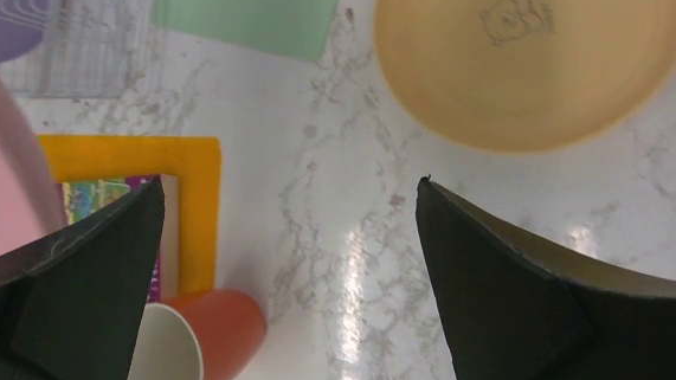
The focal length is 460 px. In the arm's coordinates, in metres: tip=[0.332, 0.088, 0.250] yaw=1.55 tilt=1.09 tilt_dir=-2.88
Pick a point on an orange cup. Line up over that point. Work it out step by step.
Orange cup: at (198, 339)
Where the gripper would land: (437, 195)
Gap right in the picture: about -0.150 m
Gap up in the picture: about -0.098 m
Picture right, in the arm's axes = (cos(yaw), sin(yaw)) = (cos(1.55), sin(1.55)) = (0.021, 1.000)
Picture up, in the arm's axes = (-sin(yaw), cos(yaw)) = (-1.000, 0.021)
Move = gap right * picture right + gap up * picture up = -0.150 * (0.021, 1.000) + (-0.098) * (-1.000, 0.021) = (0.095, -0.152) m
New position = tip + move = (0.332, 0.088) + (0.095, -0.152) = (0.427, -0.064) m
Length of the move = sqrt(0.095^2 + (-0.152)^2) = 0.179 m
Lined up before moving (within 0.02 m)? 0.179 >= 0.02, so no
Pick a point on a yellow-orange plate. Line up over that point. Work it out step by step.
Yellow-orange plate: at (527, 2)
Where the gripper would land: (437, 195)
Gap right in the picture: about 0.072 m
Gap up in the picture: about 0.136 m
Picture right, in the arm's axes = (cos(yaw), sin(yaw)) = (cos(1.55), sin(1.55)) = (0.021, 1.000)
Picture up, in the arm's axes = (-sin(yaw), cos(yaw)) = (-1.000, 0.021)
Move = gap right * picture right + gap up * picture up = 0.072 * (0.021, 1.000) + 0.136 * (-1.000, 0.021) = (-0.134, 0.075) m
New position = tip + move = (0.332, 0.088) + (-0.134, 0.075) = (0.198, 0.163) m
Length of the move = sqrt((-0.134)^2 + 0.075^2) = 0.154 m
Lined up before moving (within 0.02 m)? 0.154 >= 0.02, so no
